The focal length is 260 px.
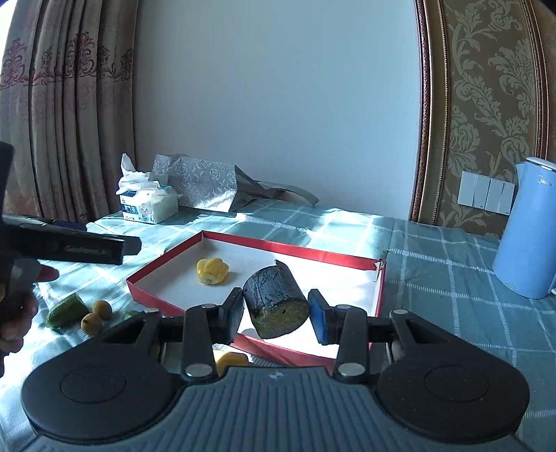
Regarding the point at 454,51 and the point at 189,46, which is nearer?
the point at 454,51

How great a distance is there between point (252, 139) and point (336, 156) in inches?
11.86

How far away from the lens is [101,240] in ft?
0.578

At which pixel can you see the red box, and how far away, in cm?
(288,248), 40.7 cm

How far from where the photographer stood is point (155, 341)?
71 millimetres

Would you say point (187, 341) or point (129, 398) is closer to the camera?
point (129, 398)

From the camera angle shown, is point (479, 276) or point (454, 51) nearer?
point (479, 276)

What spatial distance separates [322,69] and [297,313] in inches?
30.26

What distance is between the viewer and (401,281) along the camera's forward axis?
363mm

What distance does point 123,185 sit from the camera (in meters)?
0.583

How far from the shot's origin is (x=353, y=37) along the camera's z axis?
58.0cm

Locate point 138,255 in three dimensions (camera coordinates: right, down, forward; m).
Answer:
(-0.256, 0.045, 0.435)

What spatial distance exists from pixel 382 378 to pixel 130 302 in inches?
13.98

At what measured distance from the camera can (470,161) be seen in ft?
1.674

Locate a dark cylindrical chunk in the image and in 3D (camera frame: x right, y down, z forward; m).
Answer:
(275, 299), at (0.000, 0.032, 0.119)

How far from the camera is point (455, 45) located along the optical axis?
409 millimetres

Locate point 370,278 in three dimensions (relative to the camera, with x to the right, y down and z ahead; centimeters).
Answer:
(13.7, 6.8, 35.7)

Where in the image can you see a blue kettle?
(525, 240)

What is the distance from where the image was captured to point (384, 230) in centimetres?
53.4

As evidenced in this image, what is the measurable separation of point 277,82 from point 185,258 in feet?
2.109
